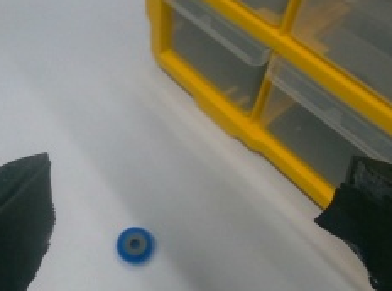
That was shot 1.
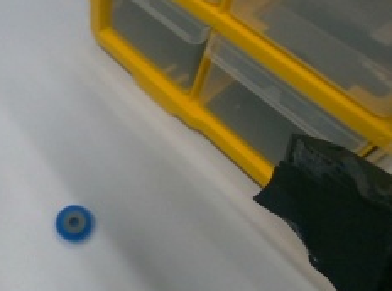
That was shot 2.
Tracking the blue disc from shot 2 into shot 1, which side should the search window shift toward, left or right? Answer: right
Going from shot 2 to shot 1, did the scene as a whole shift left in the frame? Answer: no
